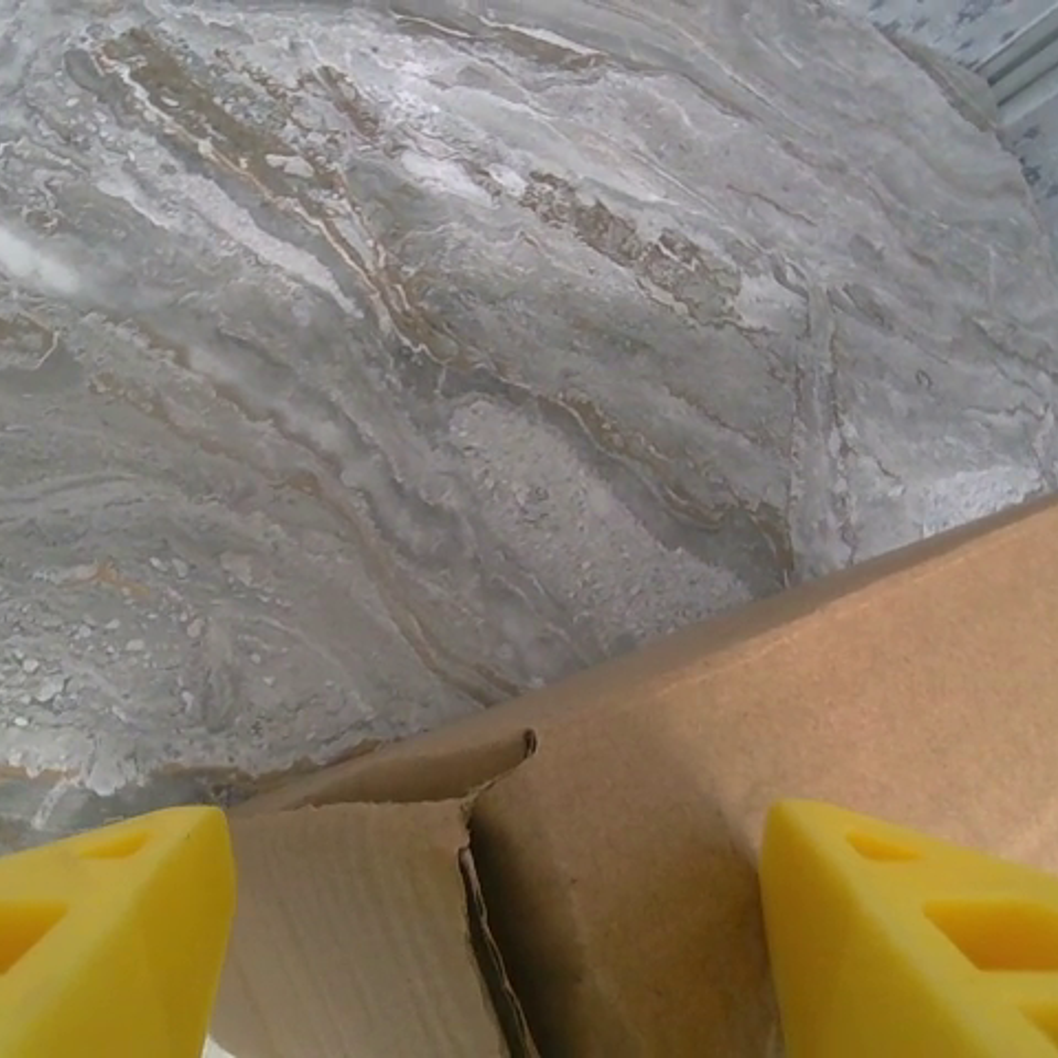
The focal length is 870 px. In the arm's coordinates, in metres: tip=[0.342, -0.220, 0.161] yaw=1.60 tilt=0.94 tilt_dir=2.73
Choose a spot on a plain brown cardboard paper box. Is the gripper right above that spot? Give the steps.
Plain brown cardboard paper box: at (543, 858)
Going straight down, the gripper lands at: (490, 855)
Gap right in the image ≈ 0.001 m
Gap up in the image ≈ -0.001 m
Image right, in the arm's axes = (cos(yaw), sin(yaw)) = (cos(1.60), sin(1.60)) = (-0.029, 1.000)
Image up, in the arm's axes = (-sin(yaw), cos(yaw)) = (-1.000, -0.029)
Move = gap right * image right + gap up * image up = 0.001 * (-0.029, 1.000) + (-0.001) * (-1.000, -0.029) = (0.001, 0.001) m
Target = tip + move = (0.342, -0.220) + (0.001, 0.001) = (0.343, -0.219) m
Distance to move = sqrt(0.001^2 + 0.001^2) = 0.001 m
Lined up (within 0.02 m)? 0.001 < 0.02, so yes
